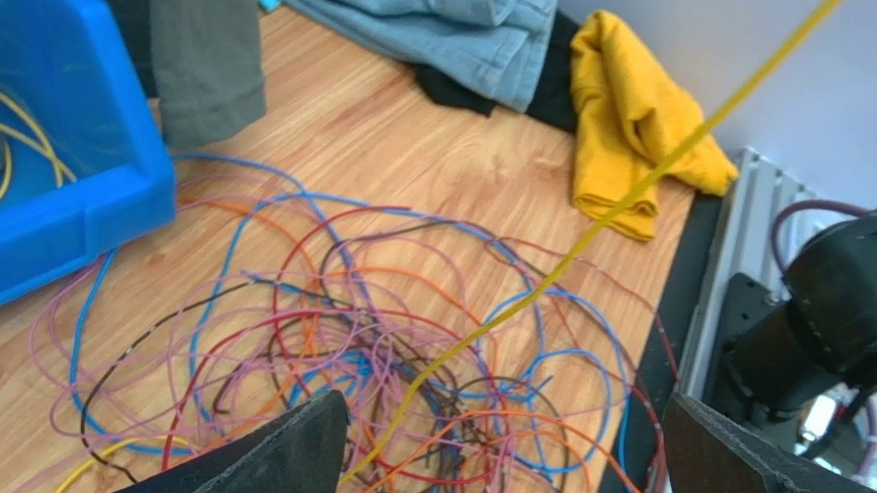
The blue bin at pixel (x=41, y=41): how far in front of the fingers, along the direction the hand points?
=> About 16.8 cm, forward only.
Determine the left-right offset of the blue bin from the fingertips.
=> 19.3 cm to the left, approximately.
Does the yellow cloth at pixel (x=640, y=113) appear on the right-hand side relative to the gripper?
=> Yes.
How far forward must the end effector still travel before its fingertips draw even with the yellow cloth?
=> 35.3 cm or so.
